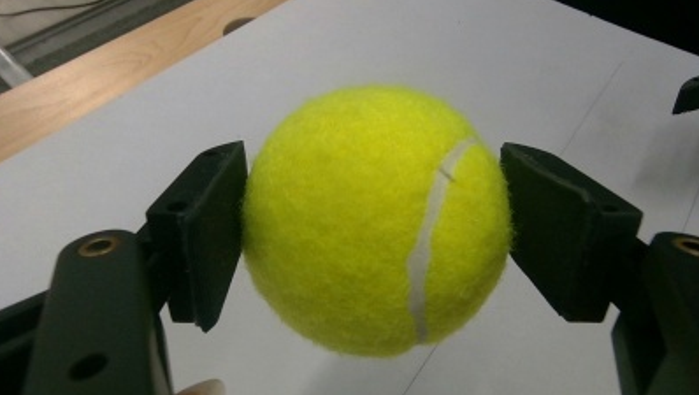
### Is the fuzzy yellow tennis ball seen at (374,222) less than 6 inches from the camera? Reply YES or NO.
YES

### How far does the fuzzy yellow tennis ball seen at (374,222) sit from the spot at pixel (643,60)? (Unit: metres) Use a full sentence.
The estimated distance from the fuzzy yellow tennis ball seen at (374,222) to the spot at pixel (643,60) is 0.427 metres.

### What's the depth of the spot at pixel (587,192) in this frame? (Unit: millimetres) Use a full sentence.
The spot at pixel (587,192) has a depth from the camera of 81 millimetres.

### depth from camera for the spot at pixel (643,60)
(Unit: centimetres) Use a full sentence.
In this image, the depth of the spot at pixel (643,60) is roughly 37.1 centimetres.

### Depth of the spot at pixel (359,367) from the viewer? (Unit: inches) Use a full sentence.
From where the picture was taken, the spot at pixel (359,367) is about 7.8 inches away.

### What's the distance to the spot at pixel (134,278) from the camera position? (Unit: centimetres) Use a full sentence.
Along the camera's viewing axis, the spot at pixel (134,278) is 6.5 centimetres out.

